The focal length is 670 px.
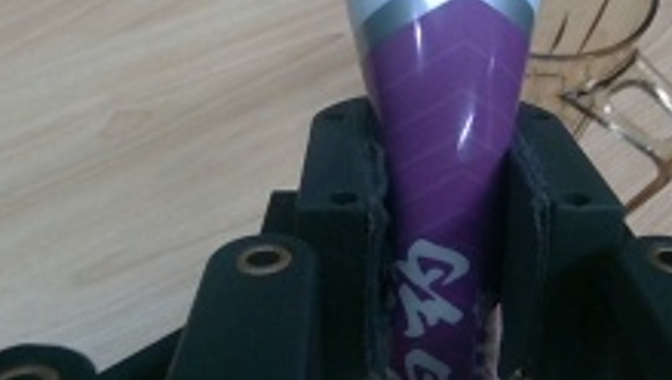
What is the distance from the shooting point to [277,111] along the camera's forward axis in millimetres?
278

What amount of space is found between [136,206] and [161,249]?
21 millimetres

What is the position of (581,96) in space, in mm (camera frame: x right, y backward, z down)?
(67, -178, -26)

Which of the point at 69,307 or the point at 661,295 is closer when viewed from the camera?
the point at 661,295

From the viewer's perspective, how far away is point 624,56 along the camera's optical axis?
0.176 m

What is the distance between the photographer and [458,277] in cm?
9.1

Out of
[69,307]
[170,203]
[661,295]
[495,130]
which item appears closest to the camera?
[661,295]

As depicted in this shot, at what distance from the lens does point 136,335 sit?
0.744 feet

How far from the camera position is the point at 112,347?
22.5 centimetres

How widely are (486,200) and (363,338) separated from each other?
0.024 meters

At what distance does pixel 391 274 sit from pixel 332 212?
0.76 inches

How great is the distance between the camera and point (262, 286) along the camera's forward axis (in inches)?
2.75

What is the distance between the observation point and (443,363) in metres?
0.093

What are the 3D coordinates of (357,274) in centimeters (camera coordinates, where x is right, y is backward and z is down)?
(0.3, -8.0, 1.0)

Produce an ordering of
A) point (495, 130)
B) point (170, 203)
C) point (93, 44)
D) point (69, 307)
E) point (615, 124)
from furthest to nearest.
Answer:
point (93, 44) → point (170, 203) → point (69, 307) → point (615, 124) → point (495, 130)

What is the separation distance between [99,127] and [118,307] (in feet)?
0.257

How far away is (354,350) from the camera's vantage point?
8.4cm

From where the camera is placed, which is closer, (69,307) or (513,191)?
(513,191)

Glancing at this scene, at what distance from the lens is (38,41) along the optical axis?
0.293m

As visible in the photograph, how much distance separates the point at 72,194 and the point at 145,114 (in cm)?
4.3

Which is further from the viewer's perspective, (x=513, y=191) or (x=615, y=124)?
(x=615, y=124)

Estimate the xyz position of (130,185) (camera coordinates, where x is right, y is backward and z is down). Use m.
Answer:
(-0.077, -0.257, -0.002)

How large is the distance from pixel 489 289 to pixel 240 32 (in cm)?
23.4
